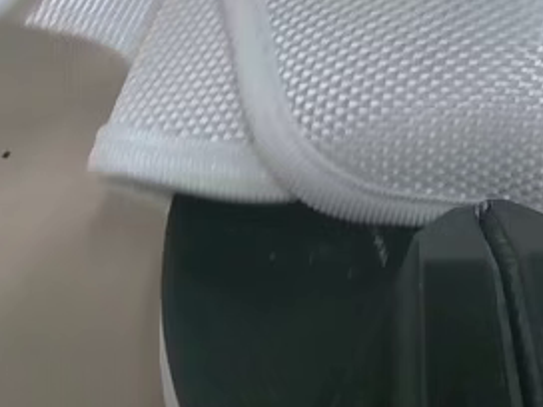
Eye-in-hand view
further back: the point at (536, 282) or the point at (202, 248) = the point at (202, 248)
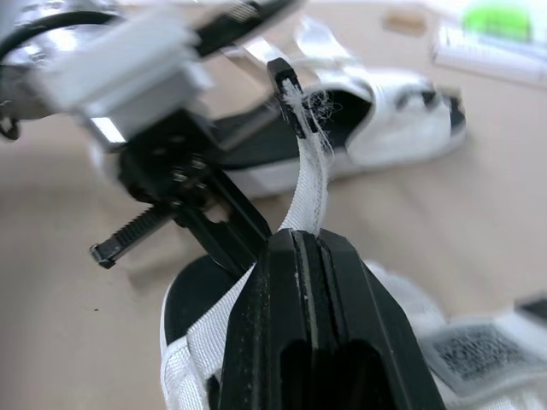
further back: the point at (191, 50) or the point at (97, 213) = the point at (97, 213)
